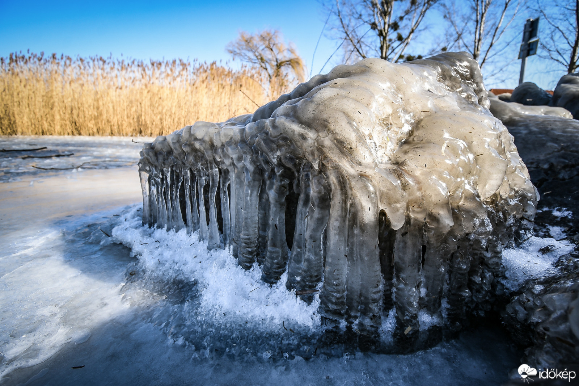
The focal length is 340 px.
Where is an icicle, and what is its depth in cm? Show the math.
Location: (336, 251)
Edge pixels: (331, 324), (339, 171)
Size in pixels = √((339 − 331)² + (324 − 171)²) = 153 px
Real size ≈ 34.2 cm
Distance from the camera = focal length × real size ÷ size in pixels = 340 × 34.2 ÷ 153 = 76.0 cm
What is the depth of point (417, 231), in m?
0.75
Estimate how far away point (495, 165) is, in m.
0.84
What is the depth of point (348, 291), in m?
0.77
